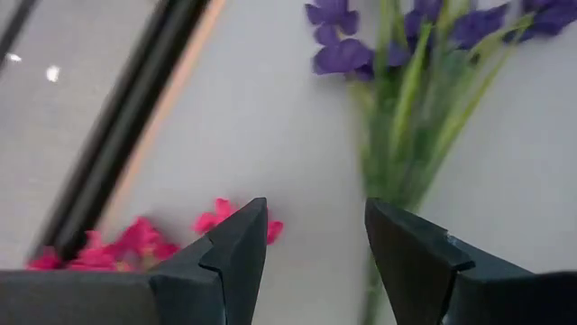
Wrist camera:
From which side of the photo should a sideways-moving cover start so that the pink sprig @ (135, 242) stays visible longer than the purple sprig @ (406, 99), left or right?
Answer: Right
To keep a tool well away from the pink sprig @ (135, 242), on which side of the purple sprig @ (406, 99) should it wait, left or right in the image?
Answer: Right
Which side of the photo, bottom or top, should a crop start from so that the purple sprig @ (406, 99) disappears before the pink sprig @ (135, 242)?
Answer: Top
